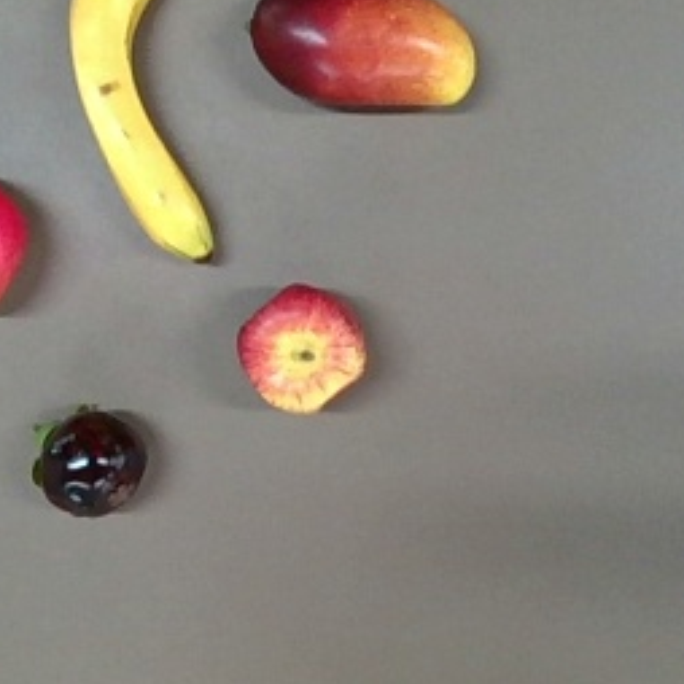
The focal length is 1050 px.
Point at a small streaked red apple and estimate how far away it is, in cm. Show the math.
Pixel: (300, 351)
Opposite edges: (254, 387), (351, 310)
Apparent size = √((351 − 254)² + (387 − 310)²) = 124 px
True size ≈ 6.6 cm
Distance = focal length × true size / apparent size = 1050 × 6.6 / 124 = 55.9 cm
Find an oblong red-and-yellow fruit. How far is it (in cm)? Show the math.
Pixel: (364, 47)
Opposite edges: (251, 45), (475, 45)
Apparent size = 475 − 251 = 224 px
True size ≈ 11.9 cm
Distance = focal length × true size / apparent size = 1050 × 11.9 / 224 = 55.8 cm
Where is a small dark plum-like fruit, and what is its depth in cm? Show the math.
Pixel: (92, 464)
Opposite edges: (53, 502), (129, 426)
Apparent size = √((129 − 53)² + (502 − 426)²) = 107 px
True size ≈ 6.0 cm
Distance = focal length × true size / apparent size = 1050 × 6.0 / 107 = 58.9 cm
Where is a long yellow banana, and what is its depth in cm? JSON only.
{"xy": [125, 95], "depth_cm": 57.0}
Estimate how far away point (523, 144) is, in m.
0.60
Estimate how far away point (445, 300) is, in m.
0.61
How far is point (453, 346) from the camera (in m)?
0.61
